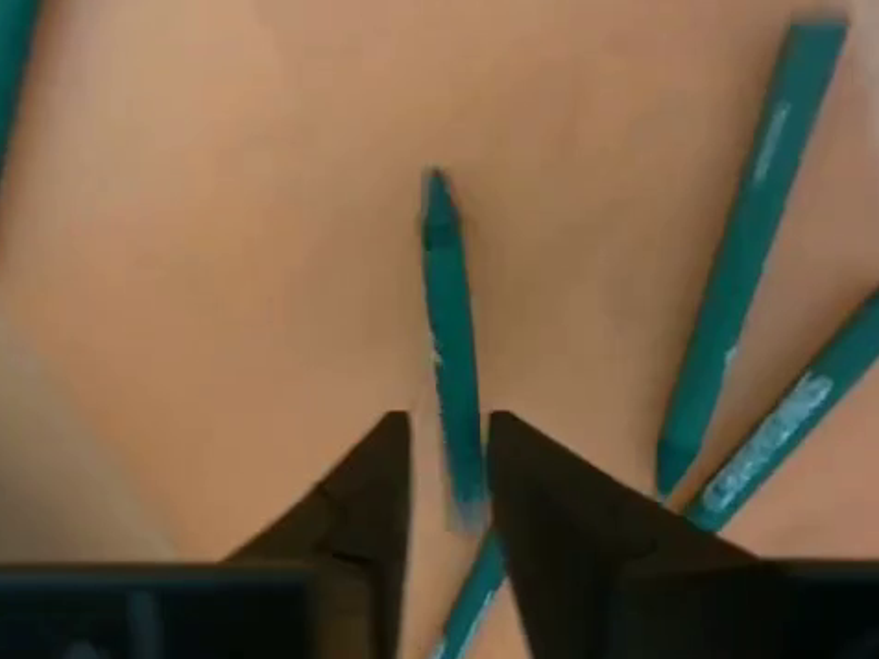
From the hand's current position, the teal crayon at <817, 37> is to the right.
